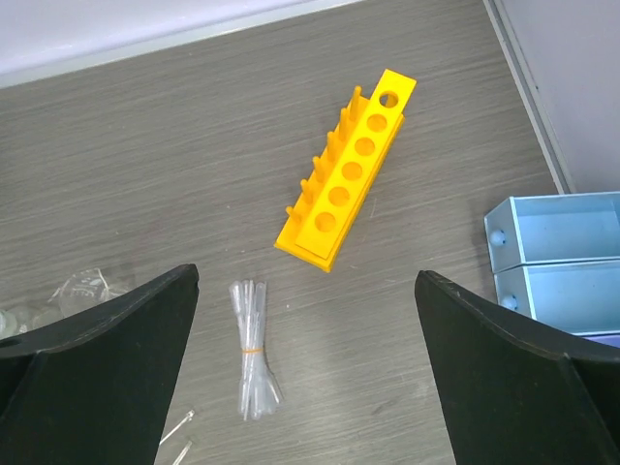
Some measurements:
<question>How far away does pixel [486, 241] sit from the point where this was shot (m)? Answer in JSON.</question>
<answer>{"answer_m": 0.477}</answer>
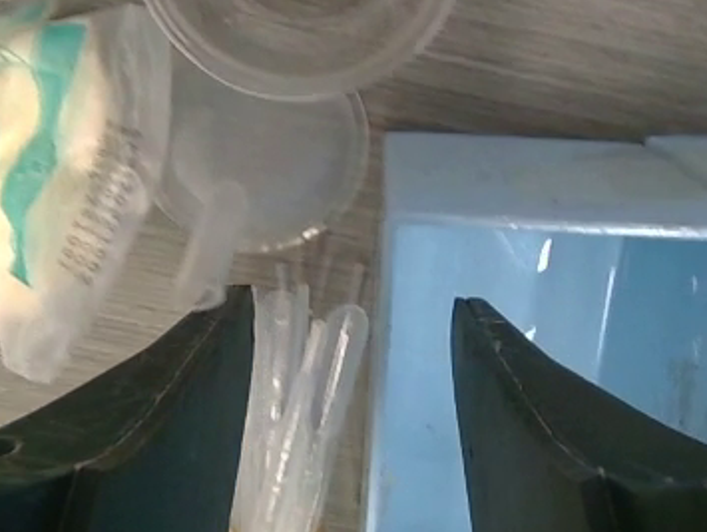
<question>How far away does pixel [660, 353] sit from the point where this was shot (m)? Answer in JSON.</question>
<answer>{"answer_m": 0.237}</answer>
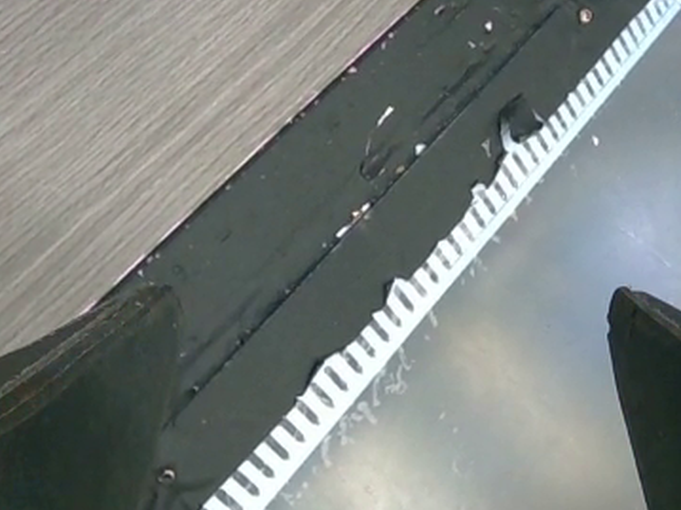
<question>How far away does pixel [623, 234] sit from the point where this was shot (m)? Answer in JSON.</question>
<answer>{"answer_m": 0.479}</answer>
